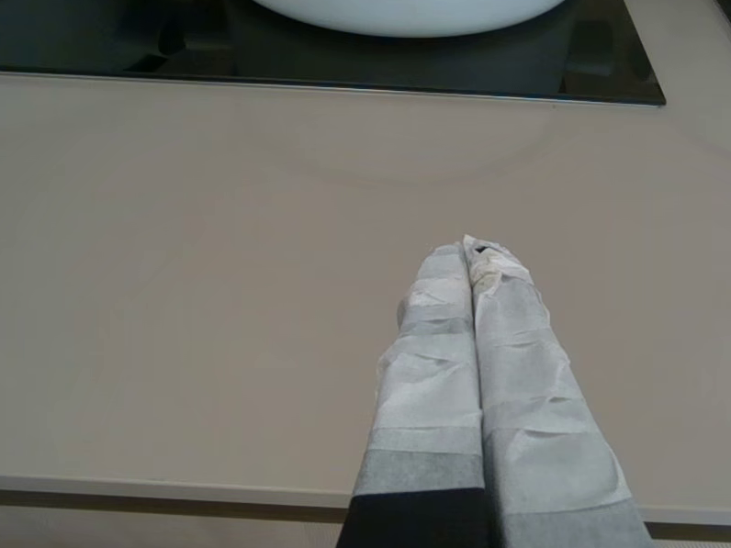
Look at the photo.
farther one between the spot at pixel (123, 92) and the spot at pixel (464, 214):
the spot at pixel (123, 92)
